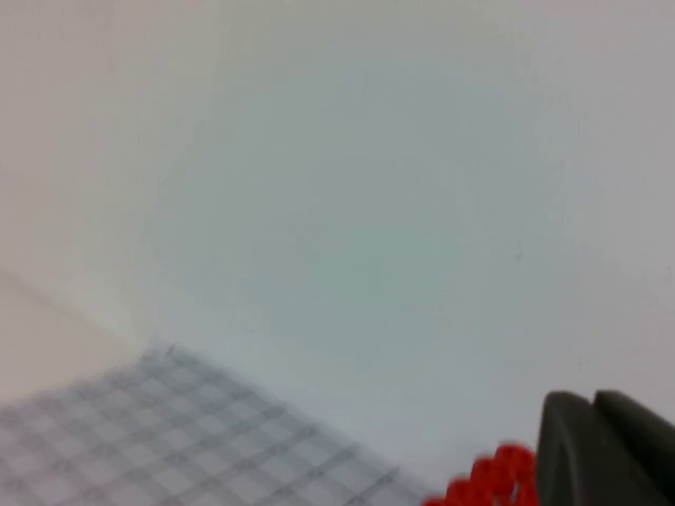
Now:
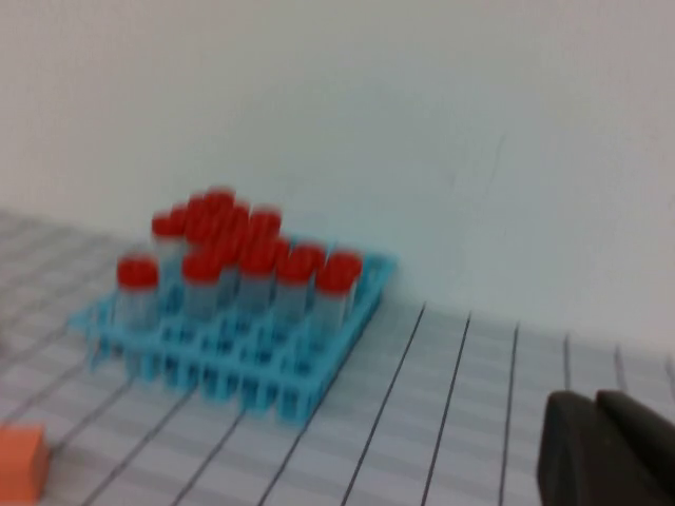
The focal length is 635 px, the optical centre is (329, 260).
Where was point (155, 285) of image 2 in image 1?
out of view
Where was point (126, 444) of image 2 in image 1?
out of view
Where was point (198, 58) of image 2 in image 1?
[478, 265]
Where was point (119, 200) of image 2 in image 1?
[348, 419]
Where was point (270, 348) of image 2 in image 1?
out of view
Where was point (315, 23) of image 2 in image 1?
[673, 238]
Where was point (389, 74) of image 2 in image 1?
out of view
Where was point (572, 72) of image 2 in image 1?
out of view
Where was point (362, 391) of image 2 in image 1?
out of view
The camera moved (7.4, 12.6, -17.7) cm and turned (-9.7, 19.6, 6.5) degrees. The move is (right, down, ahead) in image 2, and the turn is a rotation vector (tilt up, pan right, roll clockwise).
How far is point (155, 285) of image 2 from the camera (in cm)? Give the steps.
Same point in image 1: out of view, so can't triangulate
Depth by eye ≈ 47.4 cm
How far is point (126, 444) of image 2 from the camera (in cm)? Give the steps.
Same point in image 1: out of view, so can't triangulate
Depth by eye ≈ 44.5 cm
